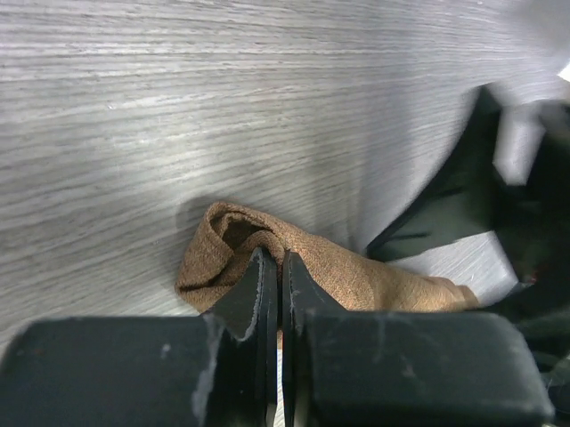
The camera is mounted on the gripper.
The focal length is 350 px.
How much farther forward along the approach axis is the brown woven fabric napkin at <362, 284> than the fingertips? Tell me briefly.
Approximately 8 mm.
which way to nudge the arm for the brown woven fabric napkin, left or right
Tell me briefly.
Right, I think.
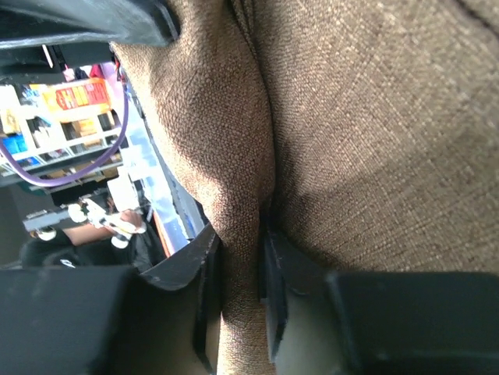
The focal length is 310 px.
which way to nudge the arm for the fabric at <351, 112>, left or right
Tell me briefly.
Right, I think.
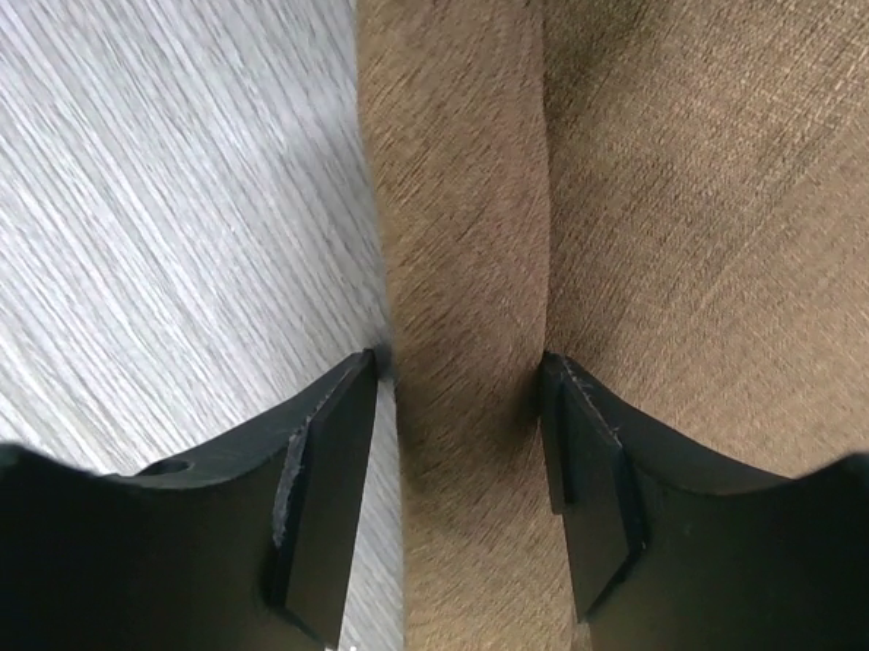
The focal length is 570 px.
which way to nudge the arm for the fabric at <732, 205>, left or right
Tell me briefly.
Right, I think.
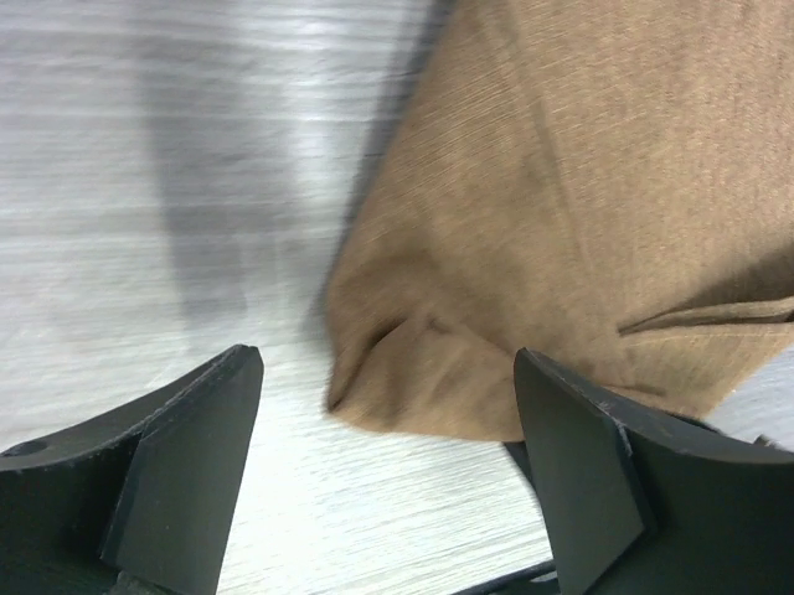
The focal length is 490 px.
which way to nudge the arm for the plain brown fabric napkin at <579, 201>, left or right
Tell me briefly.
Right, I think.
